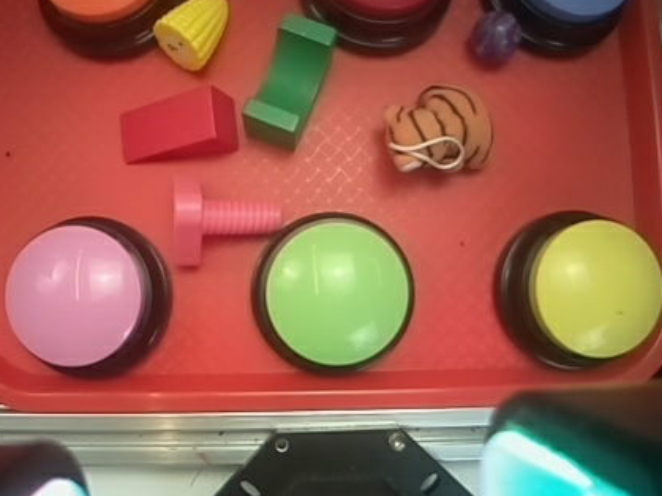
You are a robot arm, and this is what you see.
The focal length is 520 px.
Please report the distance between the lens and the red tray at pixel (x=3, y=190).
11.0 in
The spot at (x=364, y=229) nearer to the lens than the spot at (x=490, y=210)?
Yes
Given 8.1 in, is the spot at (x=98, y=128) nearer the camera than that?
No
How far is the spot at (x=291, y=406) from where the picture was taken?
10.6 in
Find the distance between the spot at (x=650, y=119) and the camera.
12.1 in
